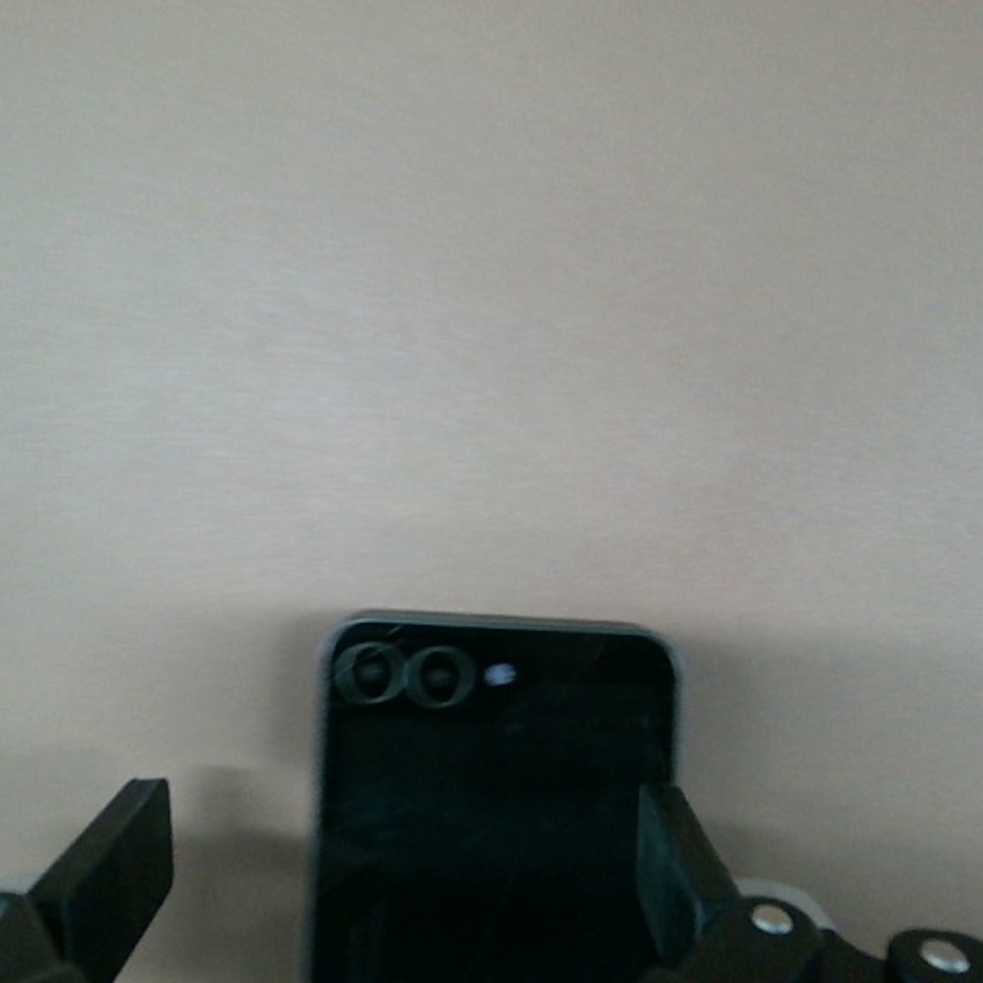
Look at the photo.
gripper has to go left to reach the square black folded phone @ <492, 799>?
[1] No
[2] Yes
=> 1
